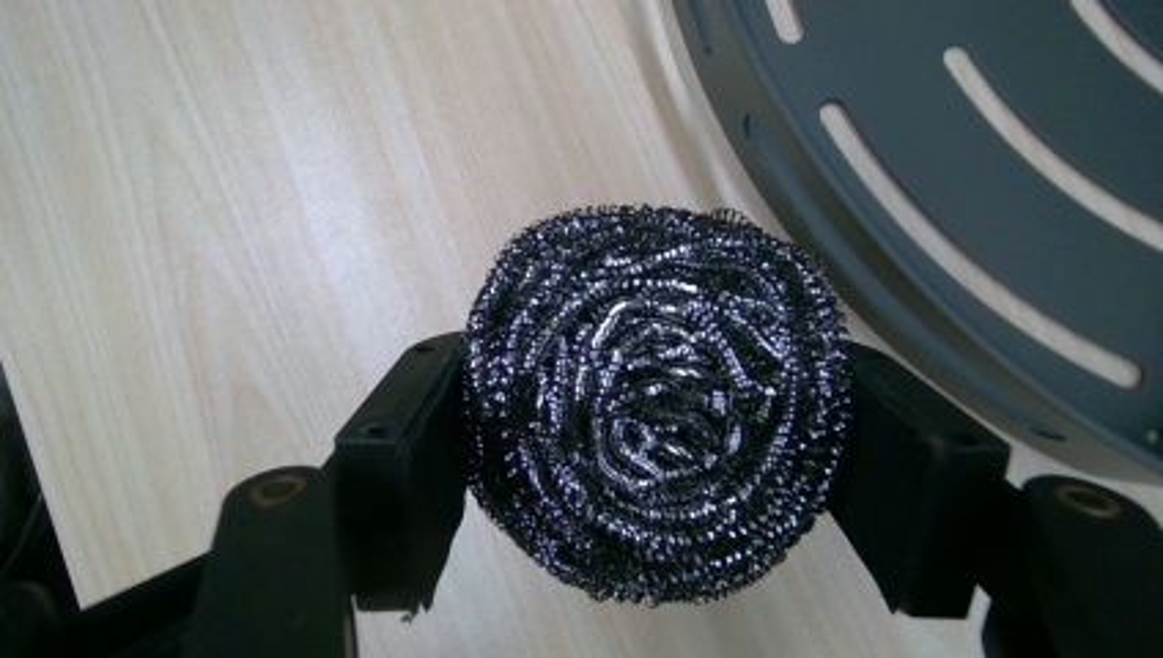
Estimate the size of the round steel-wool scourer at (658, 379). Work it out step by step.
True size ~ 5.3 cm
Edges: (658, 209), (658, 601)
Size in the image = 601 - 209 = 392 px
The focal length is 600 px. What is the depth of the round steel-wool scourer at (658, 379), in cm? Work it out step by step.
Distance = focal length * true size / size in the image = 600 * 5.3 / 392 = 8.1 cm
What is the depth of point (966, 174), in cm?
17.4
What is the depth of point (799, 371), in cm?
8.0
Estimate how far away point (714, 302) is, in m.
0.079
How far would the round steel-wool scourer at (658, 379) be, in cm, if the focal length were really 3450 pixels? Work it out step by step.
Distance = focal length * true size / size in the image = 3450 * 5.3 / 392 = 46.6 cm
